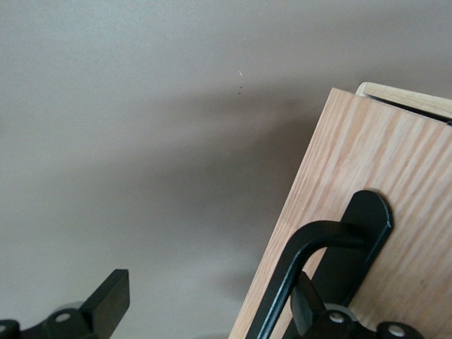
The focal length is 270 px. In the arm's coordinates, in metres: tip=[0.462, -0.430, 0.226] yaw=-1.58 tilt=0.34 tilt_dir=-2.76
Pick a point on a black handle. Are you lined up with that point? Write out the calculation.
Black handle: at (311, 244)
Going straight down, the gripper lands at: (194, 136)
Offset right in the picture: about 0.049 m
Offset up in the picture: about 0.031 m (as if seen from straight overhead; perspective puts the point's pixel below the landing spot)
Picture right, in the arm's axes = (cos(yaw), sin(yaw)) = (cos(-1.58), sin(-1.58)) = (-0.009, -1.000)
Picture up, in the arm's axes = (-sin(yaw), cos(yaw)) = (1.000, -0.009)
Move = offset right * picture right + offset up * picture up = 0.049 * (-0.009, -1.000) + 0.031 * (1.000, -0.009) = (0.031, -0.049) m
Target = tip + move = (0.462, -0.430) + (0.031, -0.049) = (0.493, -0.479) m
Distance to move = sqrt(0.031^2 + (-0.049)^2) = 0.058 m
Lined up (within 0.02 m)? 0.058 >= 0.02, so no
